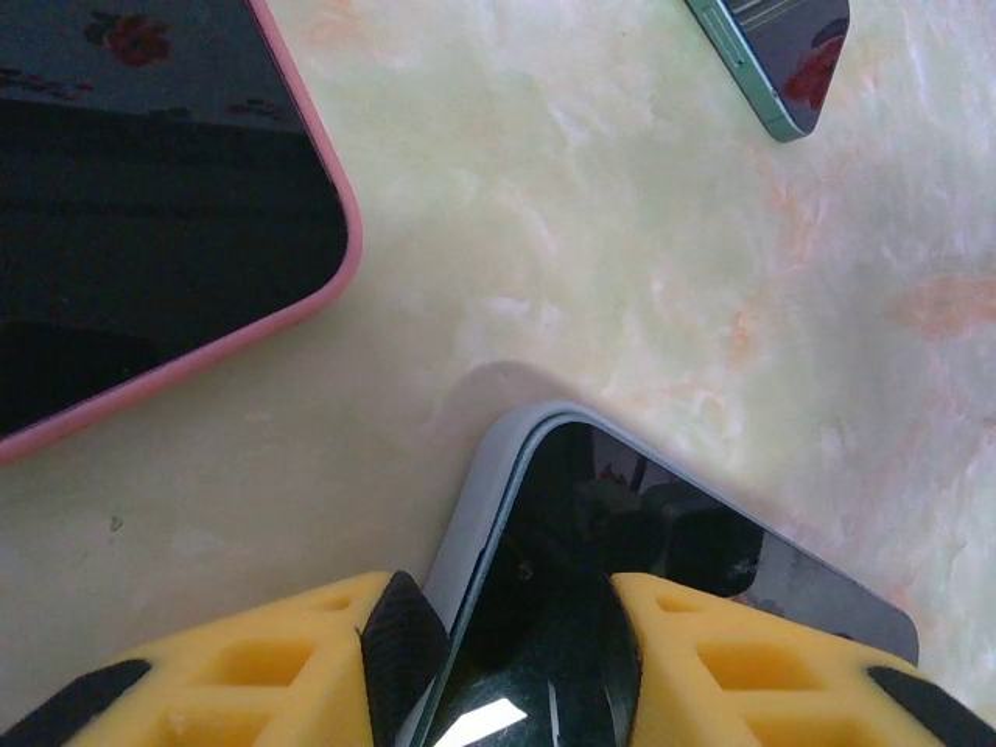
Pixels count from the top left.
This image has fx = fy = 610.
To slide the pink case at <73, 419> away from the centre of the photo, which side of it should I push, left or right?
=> right
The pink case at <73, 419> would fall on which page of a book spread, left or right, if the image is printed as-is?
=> left
